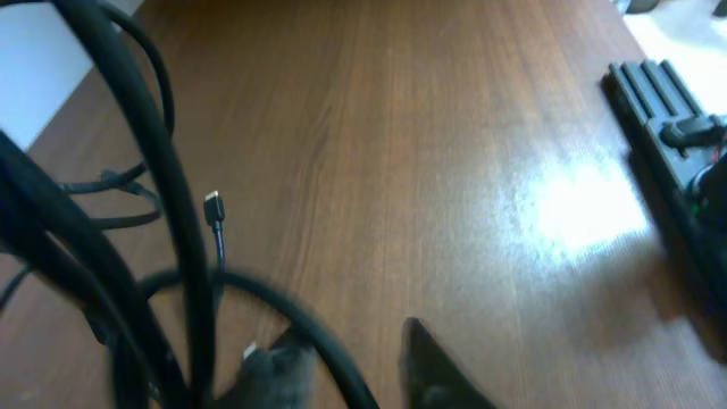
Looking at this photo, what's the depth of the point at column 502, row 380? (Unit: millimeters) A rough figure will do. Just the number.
266
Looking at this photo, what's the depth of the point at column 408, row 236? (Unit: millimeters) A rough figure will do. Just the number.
345
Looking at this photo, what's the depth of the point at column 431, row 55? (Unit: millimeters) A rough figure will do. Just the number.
499
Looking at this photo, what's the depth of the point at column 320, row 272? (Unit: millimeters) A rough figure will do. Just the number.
336
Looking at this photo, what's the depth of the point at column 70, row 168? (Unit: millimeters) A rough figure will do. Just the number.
468
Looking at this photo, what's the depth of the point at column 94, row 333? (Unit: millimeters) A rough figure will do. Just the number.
313
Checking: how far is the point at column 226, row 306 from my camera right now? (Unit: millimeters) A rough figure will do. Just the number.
330
